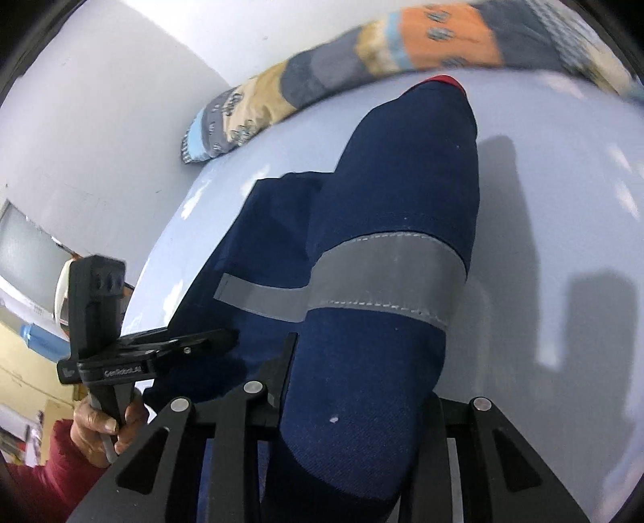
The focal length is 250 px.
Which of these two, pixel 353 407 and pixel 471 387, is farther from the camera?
pixel 471 387

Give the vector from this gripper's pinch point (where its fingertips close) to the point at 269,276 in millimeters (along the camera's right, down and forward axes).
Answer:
(-47, -37, 66)

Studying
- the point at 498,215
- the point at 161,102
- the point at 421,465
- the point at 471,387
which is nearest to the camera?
the point at 421,465

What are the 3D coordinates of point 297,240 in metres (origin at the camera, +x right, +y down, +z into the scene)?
(-0.023, -0.028, 0.192)

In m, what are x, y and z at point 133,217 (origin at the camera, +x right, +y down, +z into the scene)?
(-0.738, -0.225, 0.709)

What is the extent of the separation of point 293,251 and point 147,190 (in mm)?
928

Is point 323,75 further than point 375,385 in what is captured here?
Yes

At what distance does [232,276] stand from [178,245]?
511 mm

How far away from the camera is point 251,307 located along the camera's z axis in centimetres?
19.3

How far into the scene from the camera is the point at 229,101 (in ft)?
1.913

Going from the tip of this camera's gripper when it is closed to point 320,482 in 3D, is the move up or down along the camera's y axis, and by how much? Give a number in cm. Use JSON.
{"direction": "down", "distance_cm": 1.8}

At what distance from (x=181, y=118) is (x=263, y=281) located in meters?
1.097

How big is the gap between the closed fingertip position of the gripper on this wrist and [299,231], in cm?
9.8

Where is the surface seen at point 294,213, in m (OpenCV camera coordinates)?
(-0.026, -0.051, 0.194)

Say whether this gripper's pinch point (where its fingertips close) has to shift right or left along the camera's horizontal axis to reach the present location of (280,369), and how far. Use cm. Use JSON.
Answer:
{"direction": "left", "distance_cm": 2.0}

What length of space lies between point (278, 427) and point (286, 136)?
0.563m

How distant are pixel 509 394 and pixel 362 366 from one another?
11.7 cm

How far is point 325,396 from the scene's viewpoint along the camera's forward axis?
0.065 m

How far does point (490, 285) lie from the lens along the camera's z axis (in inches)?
5.71

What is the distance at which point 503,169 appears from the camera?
172mm

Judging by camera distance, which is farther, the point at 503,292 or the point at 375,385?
the point at 503,292

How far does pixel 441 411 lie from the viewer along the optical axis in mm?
63

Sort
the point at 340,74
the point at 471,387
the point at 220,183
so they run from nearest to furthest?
the point at 471,387 → the point at 340,74 → the point at 220,183

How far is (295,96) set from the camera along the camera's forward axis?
1.539 feet

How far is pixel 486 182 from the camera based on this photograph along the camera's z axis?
177 millimetres

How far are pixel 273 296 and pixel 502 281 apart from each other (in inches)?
6.71

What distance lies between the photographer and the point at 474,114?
0.728 ft
